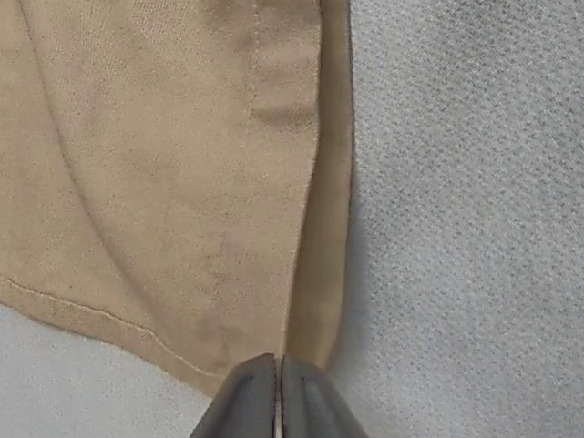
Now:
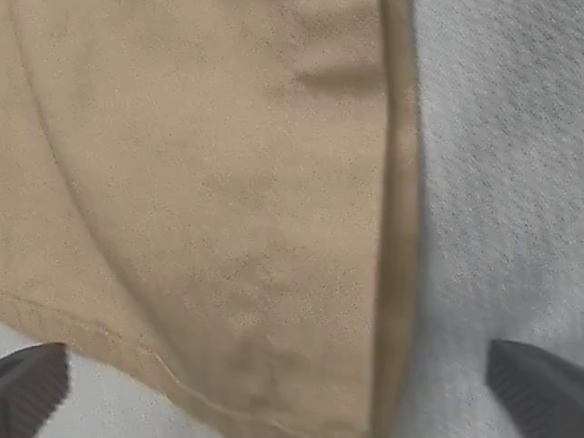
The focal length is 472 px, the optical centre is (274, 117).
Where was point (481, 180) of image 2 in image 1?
[397, 198]
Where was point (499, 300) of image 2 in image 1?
[411, 293]
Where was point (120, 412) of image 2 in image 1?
[119, 383]
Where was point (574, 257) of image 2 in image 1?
[465, 257]
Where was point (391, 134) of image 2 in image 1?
[321, 161]
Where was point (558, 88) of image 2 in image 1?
[454, 130]
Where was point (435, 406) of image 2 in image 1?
[366, 371]
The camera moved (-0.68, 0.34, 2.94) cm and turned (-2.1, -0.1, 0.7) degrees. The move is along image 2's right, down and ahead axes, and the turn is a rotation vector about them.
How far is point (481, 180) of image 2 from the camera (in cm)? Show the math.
Same point in image 1: (397, 198)
Lens distortion: too large to triangulate
Estimated depth: about 7.6 cm
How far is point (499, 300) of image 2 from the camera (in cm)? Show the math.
Same point in image 1: (411, 293)
Lens distortion: too large to triangulate
Estimated depth: about 7.2 cm
